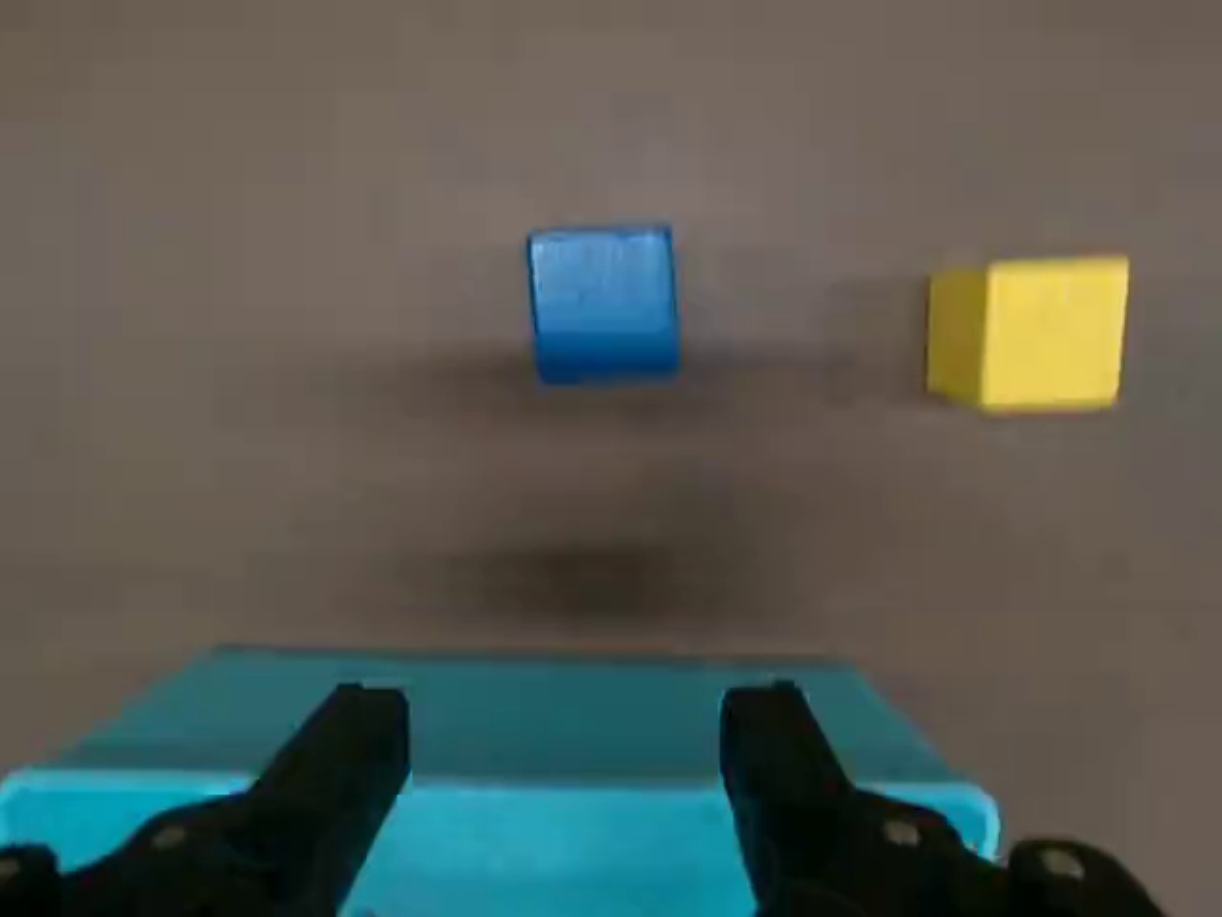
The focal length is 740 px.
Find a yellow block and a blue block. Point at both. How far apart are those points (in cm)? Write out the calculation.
Yellow block: pixel (1028, 333), depth: about 25.4 cm
Blue block: pixel (602, 300), depth: about 24.9 cm
Gap across the image: about 14.7 cm
Depth gap = 25.4 - 24.9 = 0.5 cm
Total distance = sqrt(gap across the image^2 + depth gap^2) = sqrt(14.7^2 + 0.5^2) = 14.7 cm
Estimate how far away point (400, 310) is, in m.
0.296
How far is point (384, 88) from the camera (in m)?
0.278
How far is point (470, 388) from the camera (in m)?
0.303
